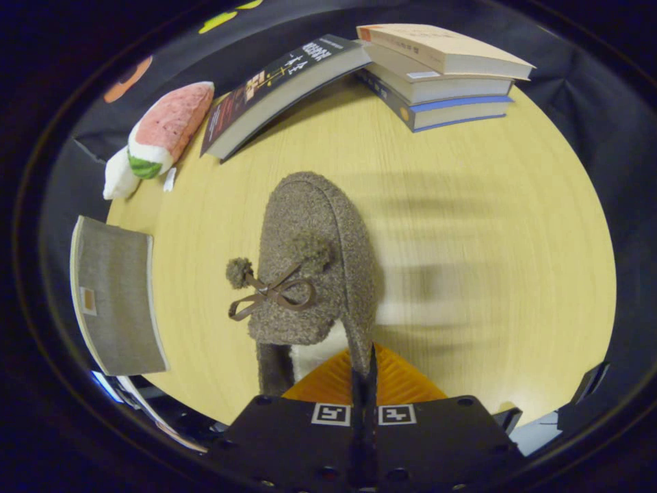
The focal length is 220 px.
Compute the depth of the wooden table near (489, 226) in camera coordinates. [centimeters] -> 17.0
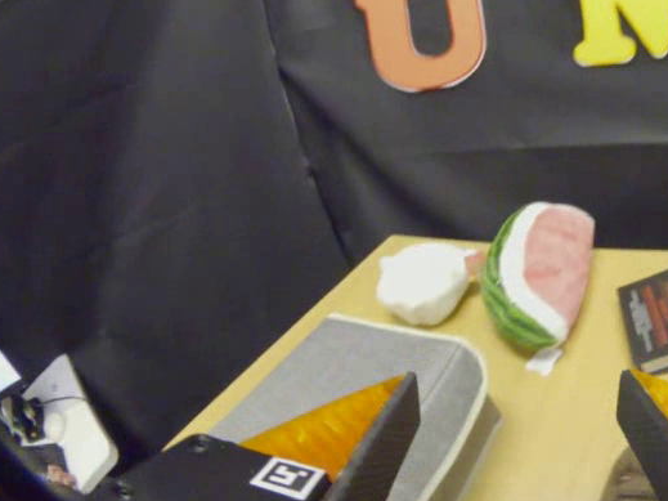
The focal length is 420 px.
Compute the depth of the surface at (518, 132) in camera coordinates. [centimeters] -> 72.0
